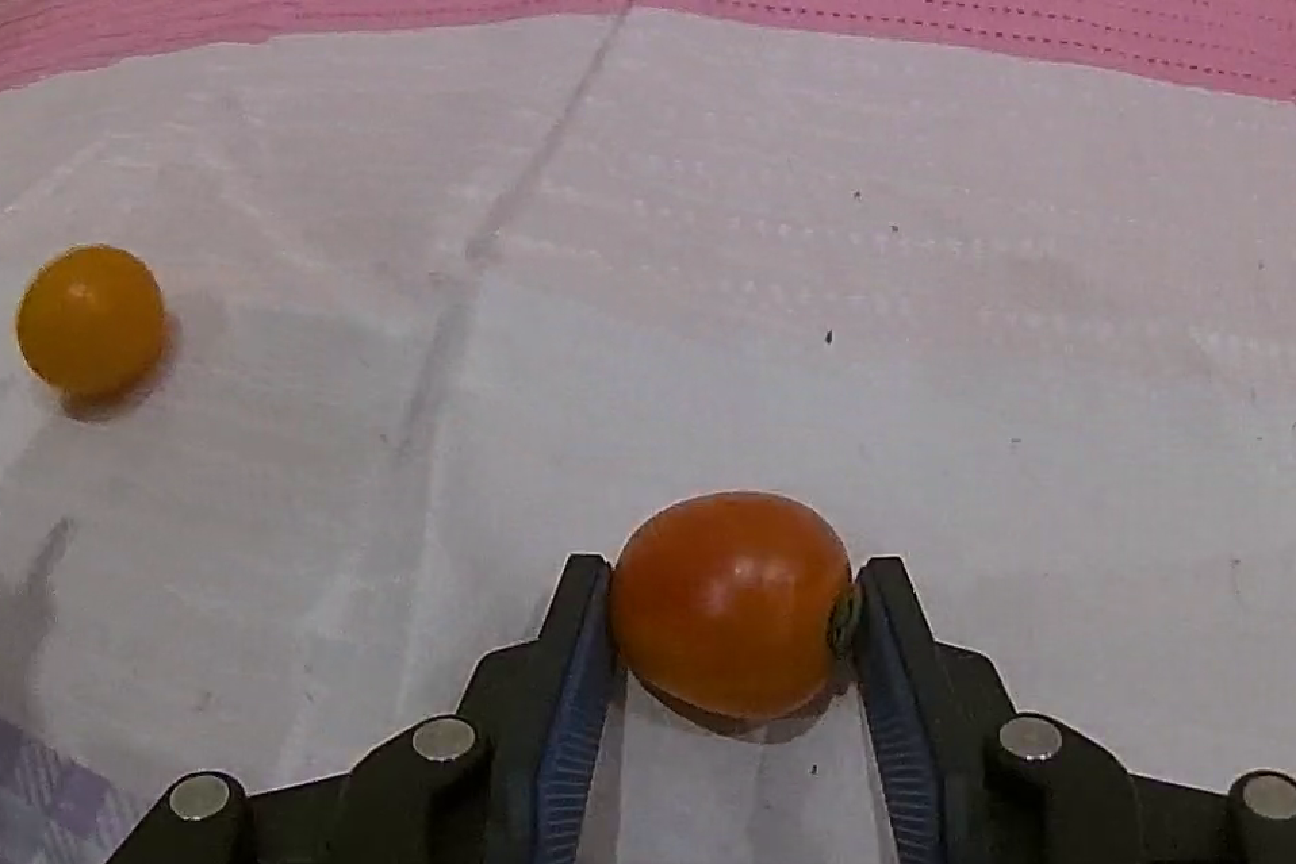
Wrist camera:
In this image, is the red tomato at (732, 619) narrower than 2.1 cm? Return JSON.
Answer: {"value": false}
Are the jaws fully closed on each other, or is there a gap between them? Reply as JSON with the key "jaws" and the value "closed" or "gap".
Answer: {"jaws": "gap"}
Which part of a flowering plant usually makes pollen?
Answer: The anther, part of the stamen
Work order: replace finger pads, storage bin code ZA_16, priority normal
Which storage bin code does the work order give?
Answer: The work order gives the storage bin code ZA_16.
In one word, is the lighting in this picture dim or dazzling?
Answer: Dim
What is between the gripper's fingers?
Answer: A round, shiny orange-red fruit, like a tomato
